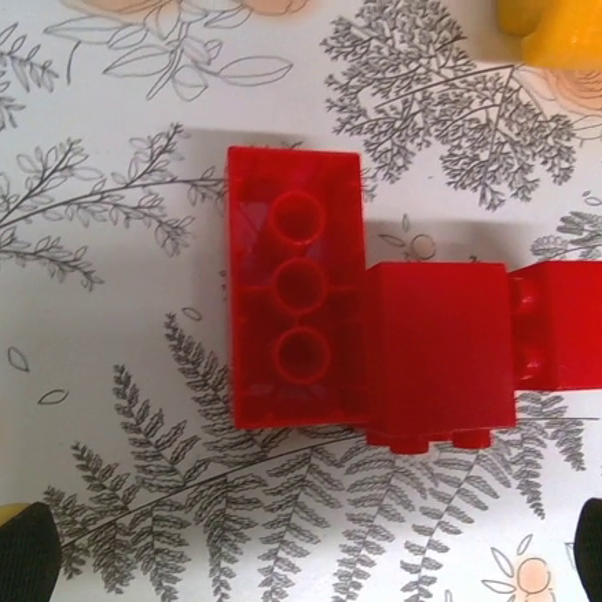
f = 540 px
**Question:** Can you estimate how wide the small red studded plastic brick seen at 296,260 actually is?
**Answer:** Approximately 3.1 centimeters.

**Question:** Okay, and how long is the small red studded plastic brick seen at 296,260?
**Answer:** Approximately 6.3 centimeters.

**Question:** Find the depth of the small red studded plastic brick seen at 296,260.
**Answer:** Approximately 12.4 centimeters.

